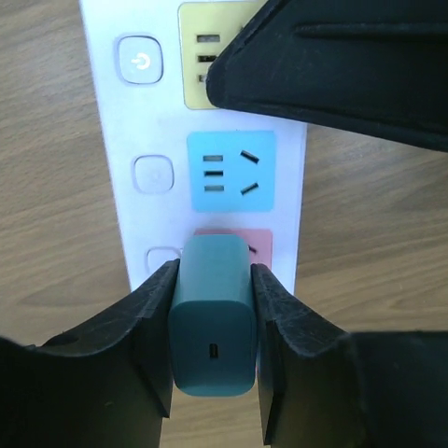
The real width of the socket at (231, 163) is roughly 3.4 cm.
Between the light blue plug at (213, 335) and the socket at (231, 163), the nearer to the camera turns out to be the light blue plug.
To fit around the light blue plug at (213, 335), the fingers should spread 2.6 cm.
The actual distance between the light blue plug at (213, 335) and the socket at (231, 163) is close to 6.6 cm.
